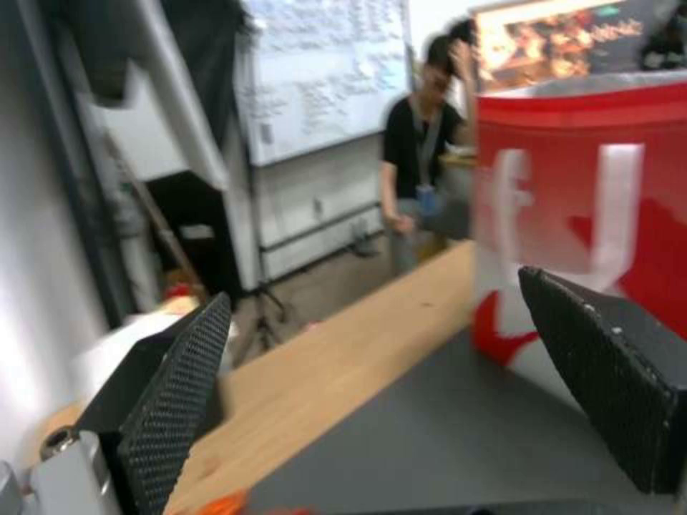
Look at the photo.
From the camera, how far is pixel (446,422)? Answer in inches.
18.6 in
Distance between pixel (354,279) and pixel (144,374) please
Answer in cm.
270.8 cm
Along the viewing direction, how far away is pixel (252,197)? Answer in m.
2.402 m
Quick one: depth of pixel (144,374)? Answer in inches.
3.2 in
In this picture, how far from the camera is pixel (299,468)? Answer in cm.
46.1 cm
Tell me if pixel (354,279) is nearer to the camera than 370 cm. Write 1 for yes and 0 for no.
1
